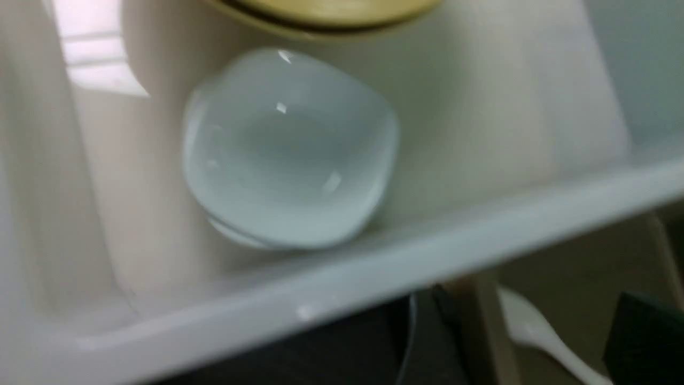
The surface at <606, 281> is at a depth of forty-one centimetres.
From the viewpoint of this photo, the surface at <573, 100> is forty-five centimetres away.
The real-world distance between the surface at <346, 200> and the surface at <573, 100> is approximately twenty-six centimetres.
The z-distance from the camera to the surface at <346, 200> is thirty-three centimetres.
